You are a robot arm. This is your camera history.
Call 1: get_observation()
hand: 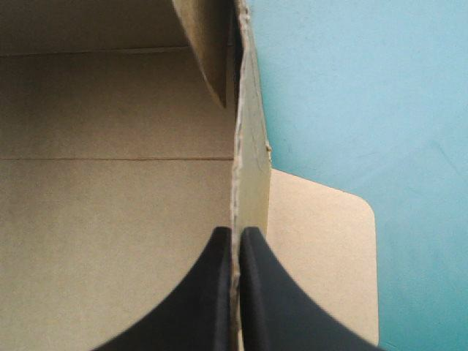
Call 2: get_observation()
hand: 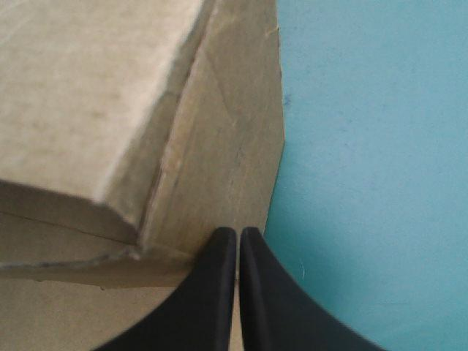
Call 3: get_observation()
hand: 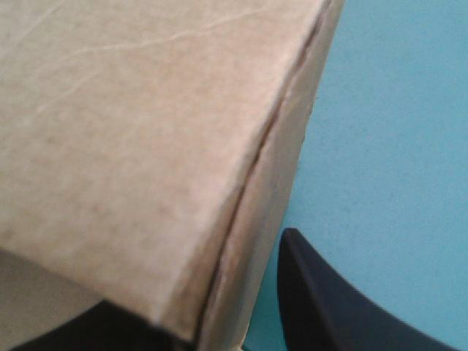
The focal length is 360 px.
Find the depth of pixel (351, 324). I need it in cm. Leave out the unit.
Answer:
6.8
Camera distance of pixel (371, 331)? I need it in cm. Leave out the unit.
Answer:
6.6
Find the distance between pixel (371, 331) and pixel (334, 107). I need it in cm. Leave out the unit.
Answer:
23.3
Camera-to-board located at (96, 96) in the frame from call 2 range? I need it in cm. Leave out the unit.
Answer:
6.6
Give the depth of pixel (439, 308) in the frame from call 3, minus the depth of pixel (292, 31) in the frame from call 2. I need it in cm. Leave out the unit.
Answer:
-4.9
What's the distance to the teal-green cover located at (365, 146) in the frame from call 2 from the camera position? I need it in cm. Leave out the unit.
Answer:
25.5
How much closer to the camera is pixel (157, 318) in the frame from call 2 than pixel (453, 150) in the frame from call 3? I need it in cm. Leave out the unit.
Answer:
19.3
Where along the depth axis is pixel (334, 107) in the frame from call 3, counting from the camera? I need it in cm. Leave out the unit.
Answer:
28.1
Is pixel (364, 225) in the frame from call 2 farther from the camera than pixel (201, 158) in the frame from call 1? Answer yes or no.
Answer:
No.
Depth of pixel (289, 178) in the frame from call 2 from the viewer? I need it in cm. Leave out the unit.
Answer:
26.1
